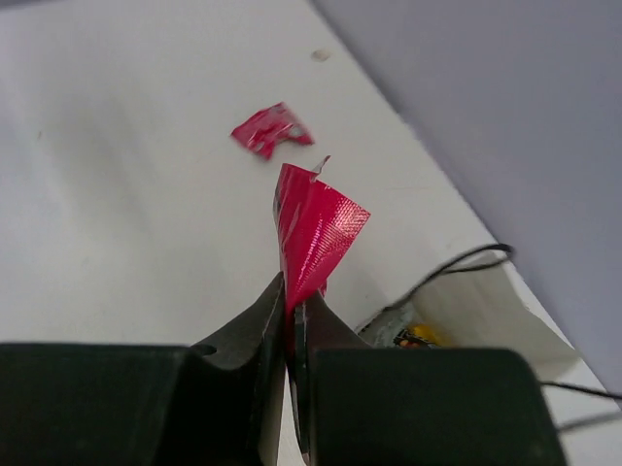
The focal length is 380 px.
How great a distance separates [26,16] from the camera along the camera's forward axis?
587 millimetres

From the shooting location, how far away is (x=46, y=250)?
0.450 meters

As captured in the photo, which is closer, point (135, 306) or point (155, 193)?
point (135, 306)

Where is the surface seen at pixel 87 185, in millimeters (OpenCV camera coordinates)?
(-290, -69, 490)

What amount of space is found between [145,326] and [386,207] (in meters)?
0.349

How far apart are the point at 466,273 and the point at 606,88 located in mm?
228

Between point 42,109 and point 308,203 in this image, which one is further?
point 42,109

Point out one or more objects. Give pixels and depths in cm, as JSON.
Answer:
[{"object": "pink-red snack", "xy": [313, 231], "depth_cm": 11.9}, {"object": "yellow snack", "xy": [416, 337], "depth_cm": 42.0}]

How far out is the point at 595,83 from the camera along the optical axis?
1.179 ft

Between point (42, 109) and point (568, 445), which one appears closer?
point (568, 445)

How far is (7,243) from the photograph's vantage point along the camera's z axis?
44.7 cm

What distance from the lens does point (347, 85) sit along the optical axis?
62.8cm

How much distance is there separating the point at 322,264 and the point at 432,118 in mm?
519

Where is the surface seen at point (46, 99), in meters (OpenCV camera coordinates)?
(-0.375, -0.197, 0.532)

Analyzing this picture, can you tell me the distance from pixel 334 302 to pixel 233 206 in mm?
184

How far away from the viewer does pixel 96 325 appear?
1.396 ft

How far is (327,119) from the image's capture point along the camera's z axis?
1.941 feet

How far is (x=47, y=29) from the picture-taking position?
58.3 cm
